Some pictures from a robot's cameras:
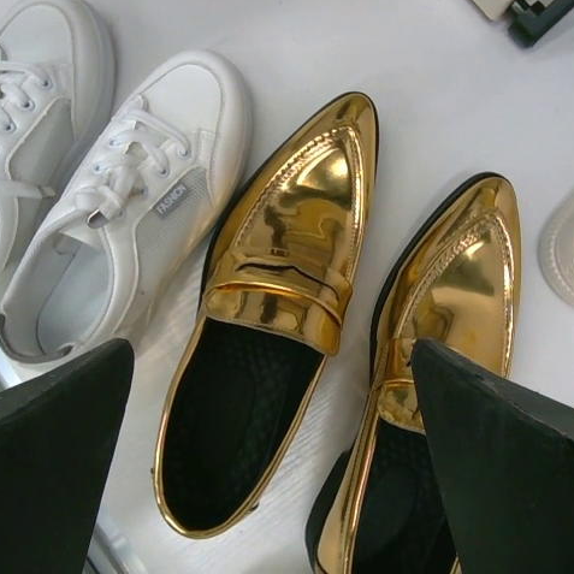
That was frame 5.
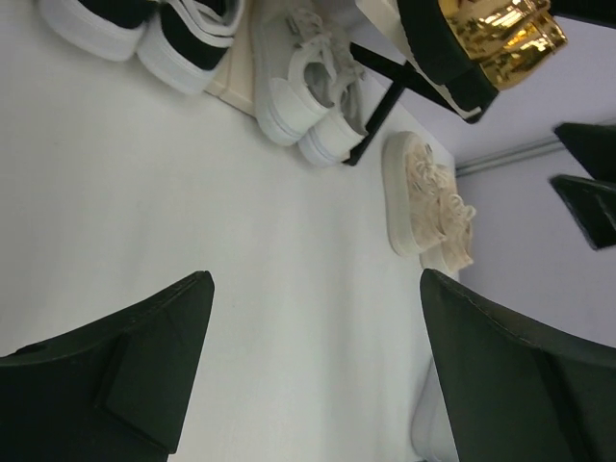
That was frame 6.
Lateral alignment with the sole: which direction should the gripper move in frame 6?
left
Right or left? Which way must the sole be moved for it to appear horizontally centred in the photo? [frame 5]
left
